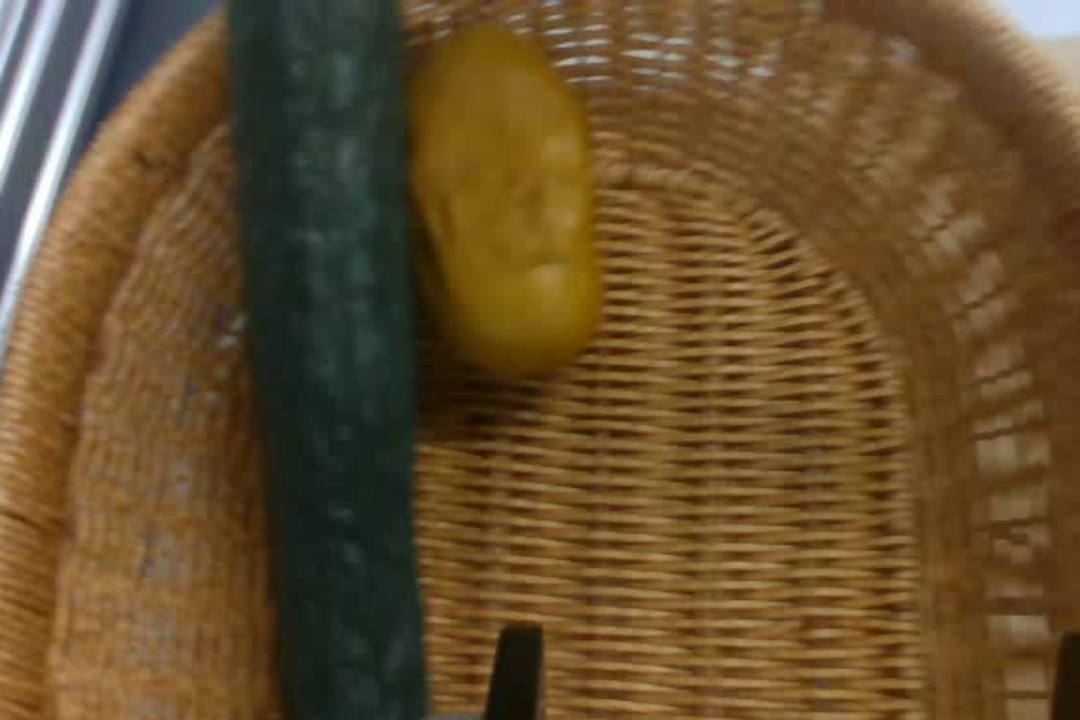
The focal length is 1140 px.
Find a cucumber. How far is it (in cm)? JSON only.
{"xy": [317, 86], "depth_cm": 24.9}
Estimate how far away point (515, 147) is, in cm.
27.7
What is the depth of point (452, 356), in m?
0.318
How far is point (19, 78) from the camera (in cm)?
48.5
